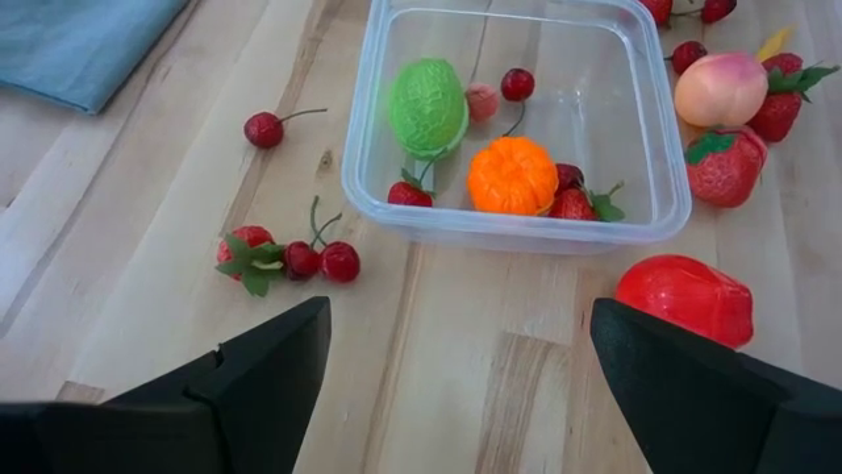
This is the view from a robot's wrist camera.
If I'm facing the camera, should I look to my left or right of the bumpy green fruit at 428,108 to find the smooth peach ball at 722,90?
=> left
If a vertical line swept across the image from right to left, which would it hit last: the bumpy green fruit at 428,108 or the textured strawberry at 726,163?
=> the bumpy green fruit
Which way do you tap the glossy red fruit at 686,296, right or left in this view, to close the gap between it and the ribbed orange ball at 512,177?
=> left
Suppose the image is a map with north at the bottom. Is the dark red cherry at 517,86 north of the glossy red fruit at 686,296?
=> no
A list of the two items meant to run from left to right was accidentally written right to left. Which item heads that mistaken list, the ribbed orange ball at 512,177 or the glossy red fruit at 686,296?
=> the glossy red fruit
